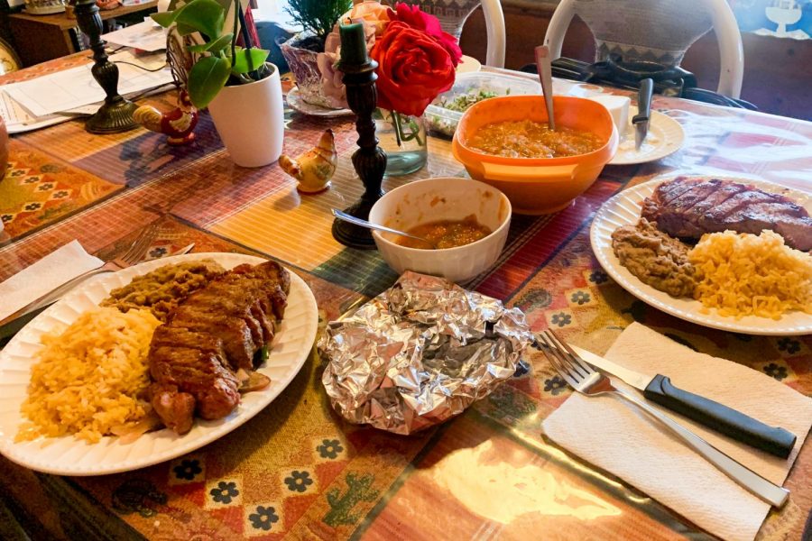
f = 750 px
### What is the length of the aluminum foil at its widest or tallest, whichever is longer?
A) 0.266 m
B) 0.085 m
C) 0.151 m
C

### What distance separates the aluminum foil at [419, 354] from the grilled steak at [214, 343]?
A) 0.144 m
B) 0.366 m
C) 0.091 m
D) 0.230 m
A

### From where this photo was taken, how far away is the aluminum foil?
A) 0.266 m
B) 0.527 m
B

